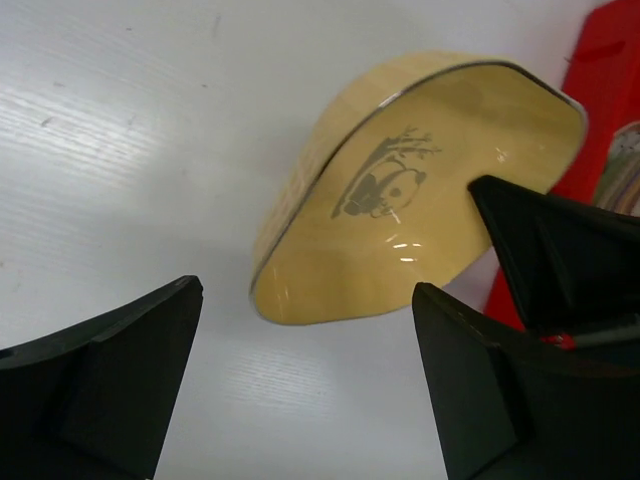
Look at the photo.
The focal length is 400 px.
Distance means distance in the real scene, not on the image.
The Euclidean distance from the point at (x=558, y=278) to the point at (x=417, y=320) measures ninety-seven millimetres.
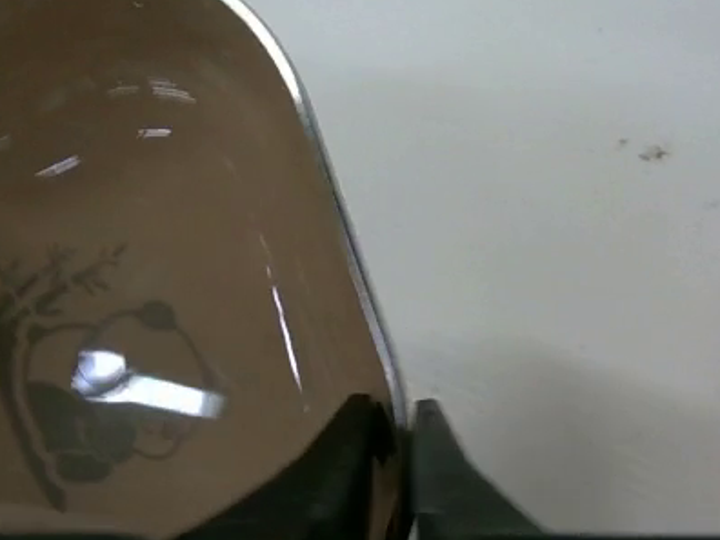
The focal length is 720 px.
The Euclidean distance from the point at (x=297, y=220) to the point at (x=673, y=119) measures two hundred twenty-seven millimetres.
